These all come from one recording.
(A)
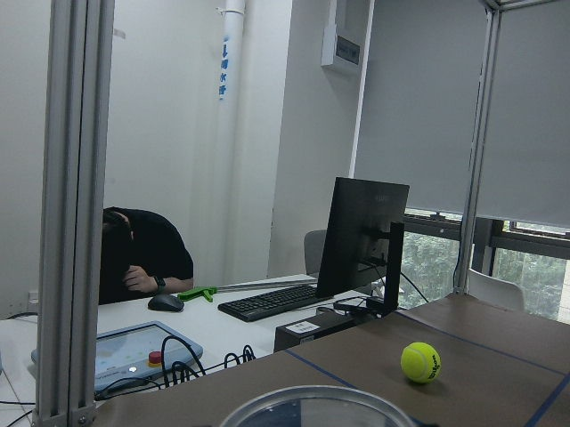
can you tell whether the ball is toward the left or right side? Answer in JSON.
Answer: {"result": "right"}
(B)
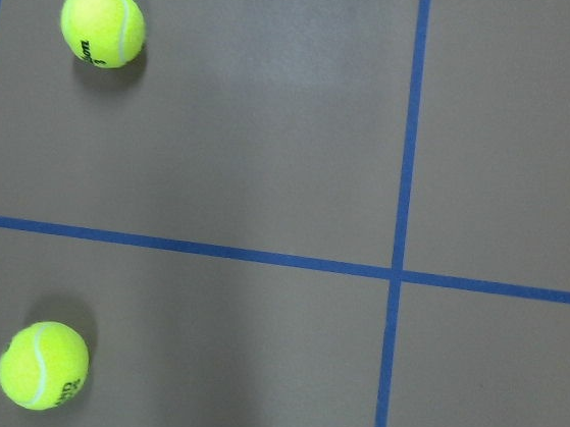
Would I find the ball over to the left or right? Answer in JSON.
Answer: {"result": "left"}
